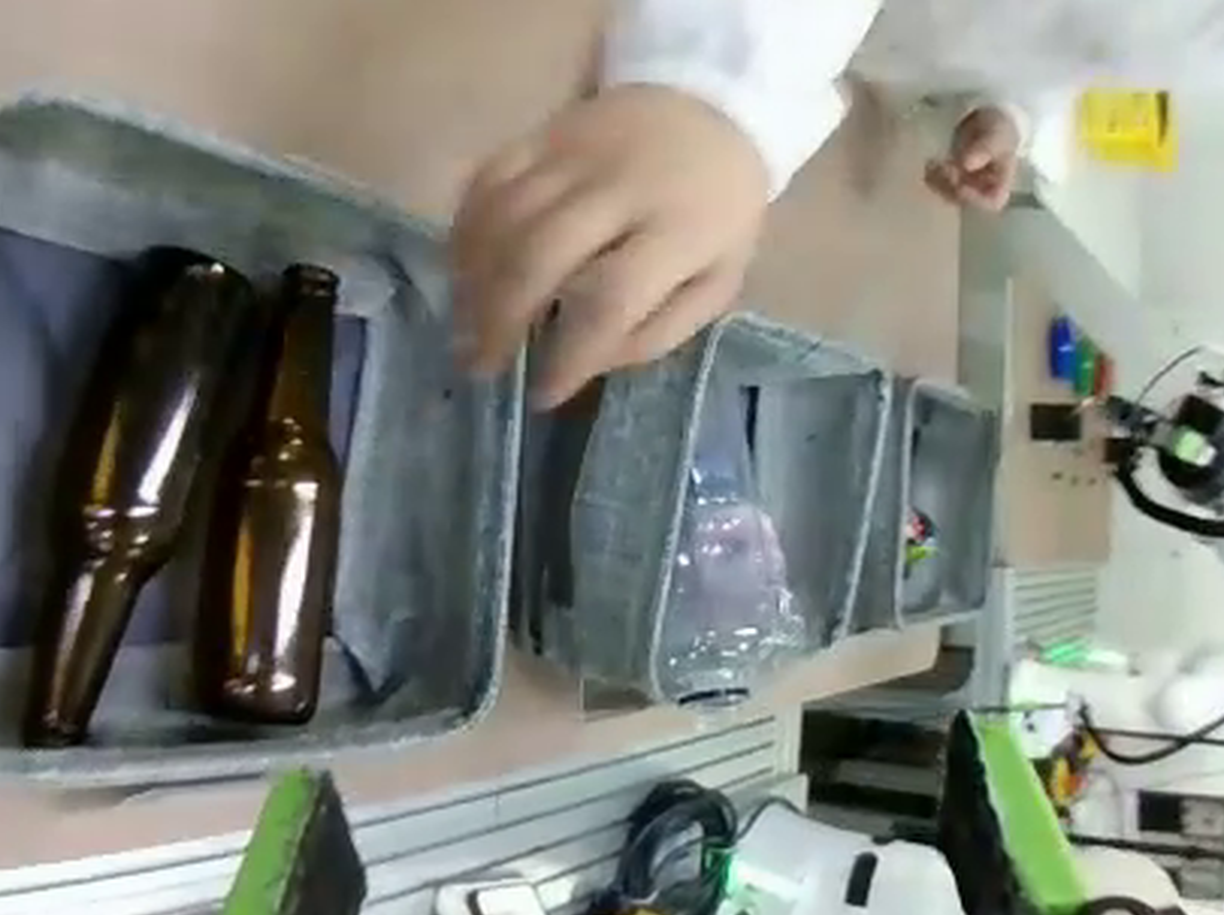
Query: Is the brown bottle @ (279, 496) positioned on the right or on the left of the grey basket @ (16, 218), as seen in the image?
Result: Right.
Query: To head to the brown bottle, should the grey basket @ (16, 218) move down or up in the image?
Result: Down.
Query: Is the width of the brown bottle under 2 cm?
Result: No.
